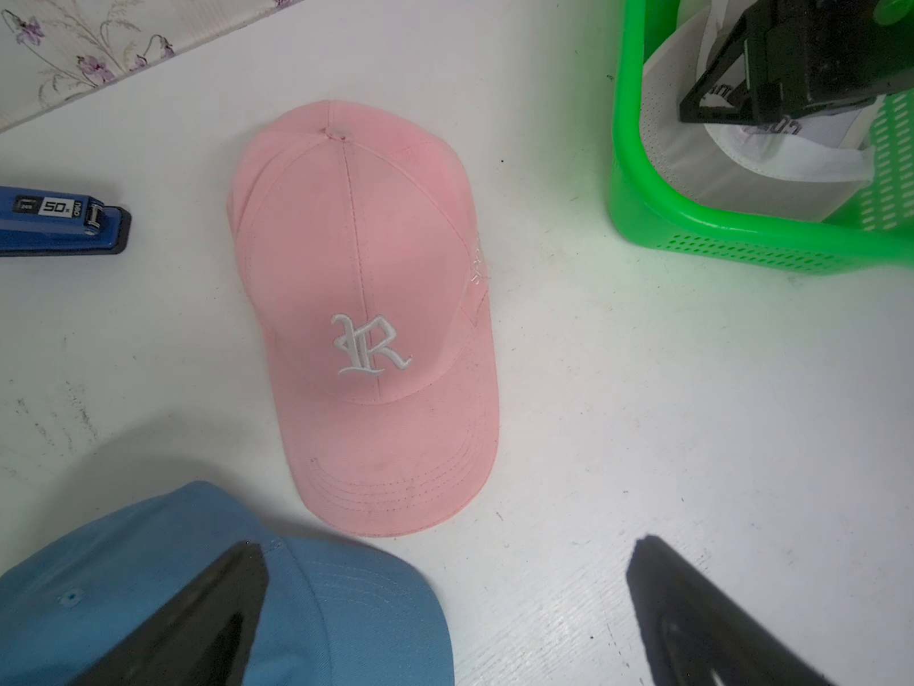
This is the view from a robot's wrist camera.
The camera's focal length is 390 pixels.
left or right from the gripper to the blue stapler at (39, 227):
Left.
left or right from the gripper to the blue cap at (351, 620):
Left.
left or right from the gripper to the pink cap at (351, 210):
Left.
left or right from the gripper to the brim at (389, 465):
Left.
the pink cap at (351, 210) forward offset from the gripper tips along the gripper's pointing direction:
14.5 cm.
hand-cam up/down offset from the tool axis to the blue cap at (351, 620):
15.6 cm down.
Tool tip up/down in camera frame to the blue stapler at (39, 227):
Up.
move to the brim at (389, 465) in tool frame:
3.8 cm left / 8.9 cm down / 12.1 cm forward.
